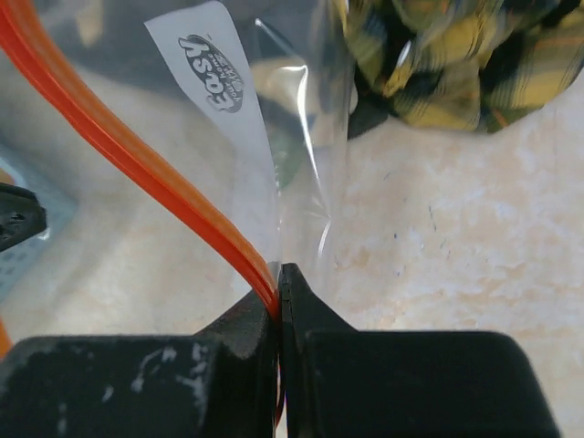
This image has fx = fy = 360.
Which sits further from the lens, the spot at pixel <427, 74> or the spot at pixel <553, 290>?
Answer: The spot at pixel <553, 290>
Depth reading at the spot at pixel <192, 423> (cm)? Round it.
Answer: Around 3 cm
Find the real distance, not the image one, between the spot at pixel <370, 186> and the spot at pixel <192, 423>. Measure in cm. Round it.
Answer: Around 32 cm
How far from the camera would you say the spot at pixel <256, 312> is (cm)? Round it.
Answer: Around 9 cm
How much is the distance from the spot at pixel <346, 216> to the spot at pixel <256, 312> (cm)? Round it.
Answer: Around 25 cm
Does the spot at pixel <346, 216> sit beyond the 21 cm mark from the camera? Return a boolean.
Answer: True
